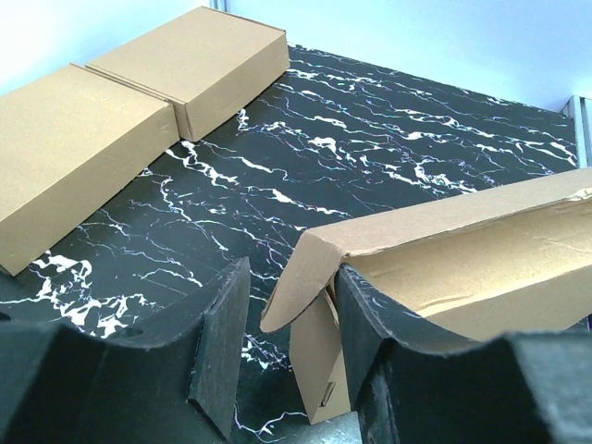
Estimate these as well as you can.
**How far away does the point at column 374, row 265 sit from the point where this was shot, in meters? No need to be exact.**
around 0.17 meters

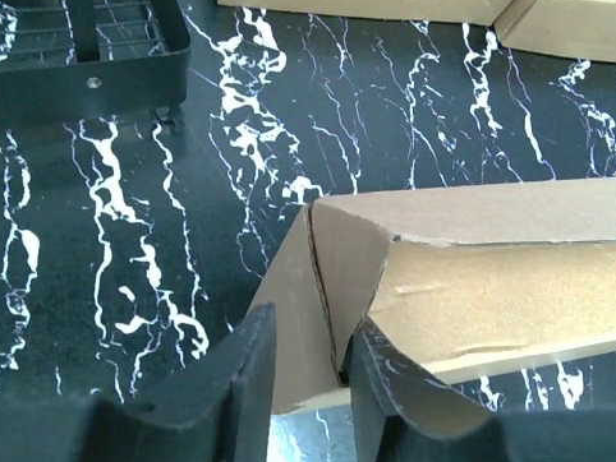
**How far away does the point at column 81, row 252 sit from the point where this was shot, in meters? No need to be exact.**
around 0.32 meters

